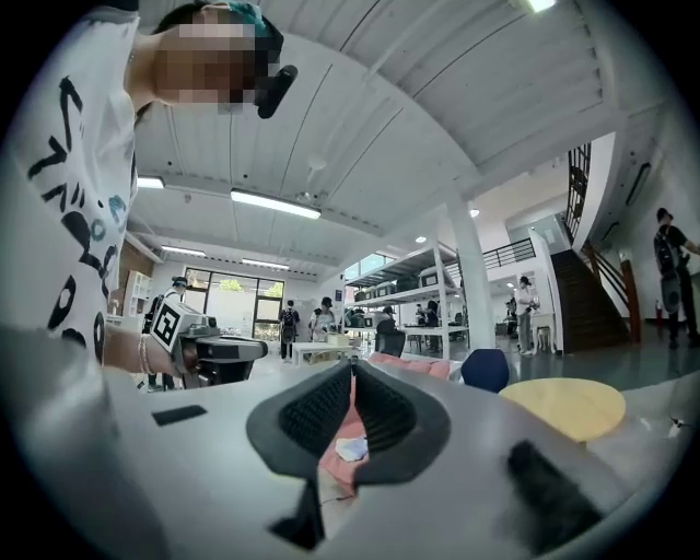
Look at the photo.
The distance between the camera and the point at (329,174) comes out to 1.91 meters.
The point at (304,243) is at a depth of 3.82 meters.
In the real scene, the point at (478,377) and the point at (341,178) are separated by 2.69 meters, point to point.
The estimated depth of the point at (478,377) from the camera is 1.12 meters.
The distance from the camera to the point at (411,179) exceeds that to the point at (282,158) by 0.35 meters.
